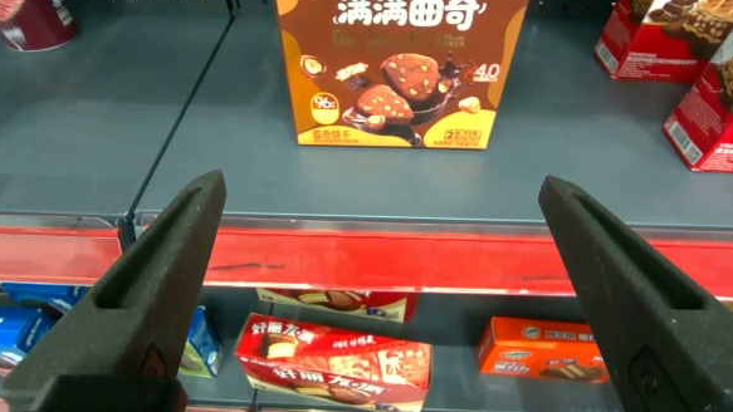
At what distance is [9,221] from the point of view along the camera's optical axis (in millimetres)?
260

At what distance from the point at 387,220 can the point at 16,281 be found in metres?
0.26

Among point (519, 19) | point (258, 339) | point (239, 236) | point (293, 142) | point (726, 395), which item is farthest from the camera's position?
point (258, 339)

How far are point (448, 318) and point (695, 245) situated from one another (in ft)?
1.46

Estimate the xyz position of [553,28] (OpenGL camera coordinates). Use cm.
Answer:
(19.7, 18.8, -43.2)

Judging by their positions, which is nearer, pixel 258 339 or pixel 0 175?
pixel 0 175

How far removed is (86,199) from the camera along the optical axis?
10.60 inches

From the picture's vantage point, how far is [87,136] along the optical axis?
313 millimetres

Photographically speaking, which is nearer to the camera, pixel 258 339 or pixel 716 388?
pixel 716 388

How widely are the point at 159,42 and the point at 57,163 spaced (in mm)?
185

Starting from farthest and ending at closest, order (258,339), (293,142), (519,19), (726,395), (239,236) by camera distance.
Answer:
(258,339) > (293,142) > (239,236) > (519,19) > (726,395)

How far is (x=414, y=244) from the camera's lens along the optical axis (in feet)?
0.83

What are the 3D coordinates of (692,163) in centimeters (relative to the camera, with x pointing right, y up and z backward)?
(22.2, 2.9, -28.4)

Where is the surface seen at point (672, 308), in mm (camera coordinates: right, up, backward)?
(59, -20, -81)

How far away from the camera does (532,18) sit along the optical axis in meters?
0.45

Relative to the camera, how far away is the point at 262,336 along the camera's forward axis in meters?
0.53

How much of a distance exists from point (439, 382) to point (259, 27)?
1.744ft

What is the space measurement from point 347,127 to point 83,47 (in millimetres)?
322

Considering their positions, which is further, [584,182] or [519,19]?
[584,182]

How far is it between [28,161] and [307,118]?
211mm

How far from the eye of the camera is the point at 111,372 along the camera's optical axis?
0.204 feet

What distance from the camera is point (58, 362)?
0.06m

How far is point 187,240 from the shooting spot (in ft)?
0.30
